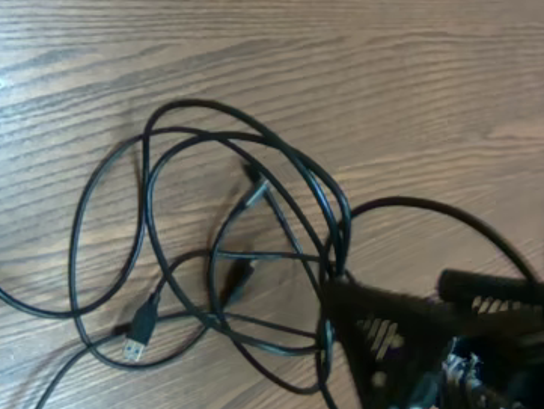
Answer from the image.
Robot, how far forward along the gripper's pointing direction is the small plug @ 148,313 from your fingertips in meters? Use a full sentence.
In the pointing direction, the distance still to close between the jaws and the small plug @ 148,313 is 0.224 metres.
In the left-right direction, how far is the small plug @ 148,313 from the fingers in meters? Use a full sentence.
The horizontal offset in the image from the tool tip to the small plug @ 148,313 is 0.044 metres left.
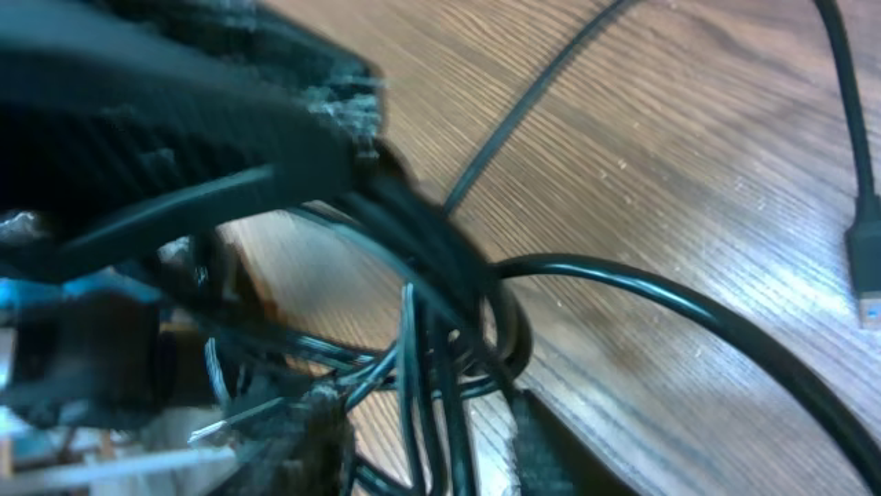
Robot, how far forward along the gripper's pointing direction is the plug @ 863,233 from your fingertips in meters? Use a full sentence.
In the pointing direction, the distance still to close between the jaws and the plug @ 863,233 is 0.084 metres.
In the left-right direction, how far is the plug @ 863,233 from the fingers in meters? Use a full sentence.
The horizontal offset in the image from the tool tip to the plug @ 863,233 is 0.161 metres right.
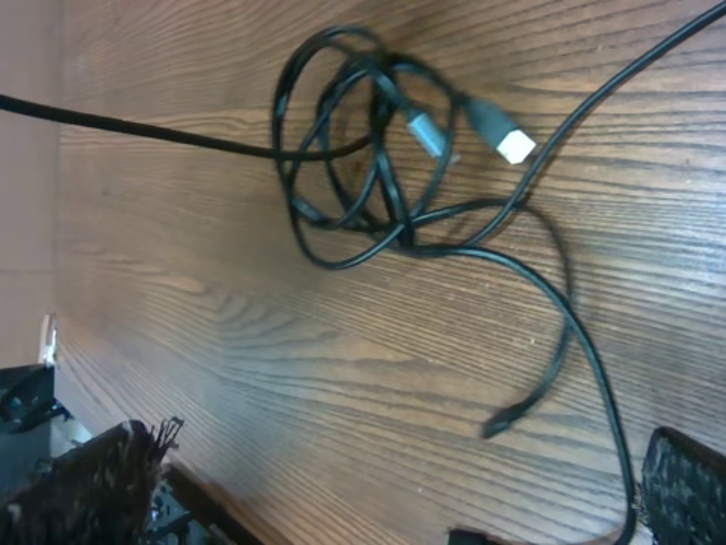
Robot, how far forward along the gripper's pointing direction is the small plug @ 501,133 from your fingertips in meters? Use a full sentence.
In the pointing direction, the distance still to close between the jaws and the small plug @ 501,133 is 0.197 metres.
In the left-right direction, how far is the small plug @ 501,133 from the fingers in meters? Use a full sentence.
The horizontal offset in the image from the tool tip to the small plug @ 501,133 is 0.048 metres right.
